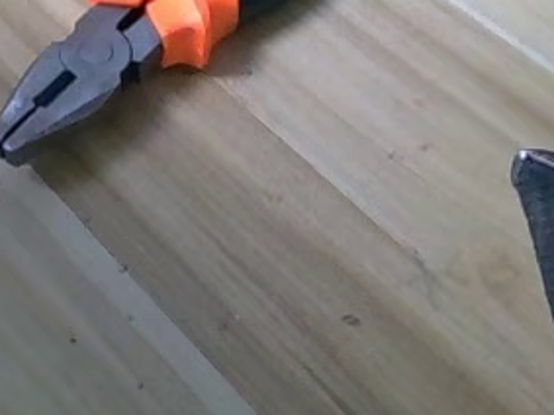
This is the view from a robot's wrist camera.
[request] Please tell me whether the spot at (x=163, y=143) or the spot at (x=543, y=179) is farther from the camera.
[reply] the spot at (x=163, y=143)
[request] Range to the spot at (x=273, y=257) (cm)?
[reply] about 19.9 centimeters
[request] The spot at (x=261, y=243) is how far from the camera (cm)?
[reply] about 20.1 centimeters
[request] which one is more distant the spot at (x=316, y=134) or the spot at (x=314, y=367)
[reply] the spot at (x=316, y=134)
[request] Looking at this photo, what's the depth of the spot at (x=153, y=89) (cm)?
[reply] about 21.9 centimeters
